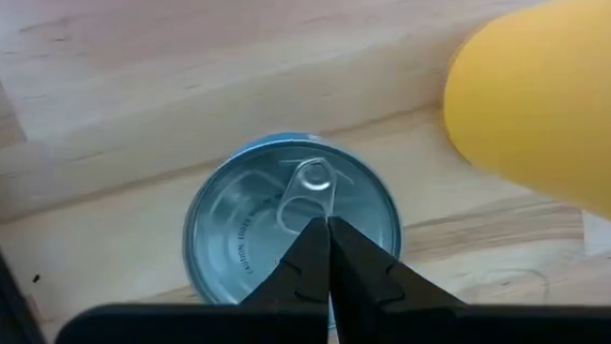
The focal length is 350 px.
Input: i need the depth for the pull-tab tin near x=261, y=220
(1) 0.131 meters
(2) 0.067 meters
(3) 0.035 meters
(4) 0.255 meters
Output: 1
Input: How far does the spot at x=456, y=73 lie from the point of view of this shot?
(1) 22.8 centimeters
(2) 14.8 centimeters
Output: 2
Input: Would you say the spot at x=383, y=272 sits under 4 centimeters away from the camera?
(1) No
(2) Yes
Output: 1
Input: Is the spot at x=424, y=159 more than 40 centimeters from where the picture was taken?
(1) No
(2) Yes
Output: 1
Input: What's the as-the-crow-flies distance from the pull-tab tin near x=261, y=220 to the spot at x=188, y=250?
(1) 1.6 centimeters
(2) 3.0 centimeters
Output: 2
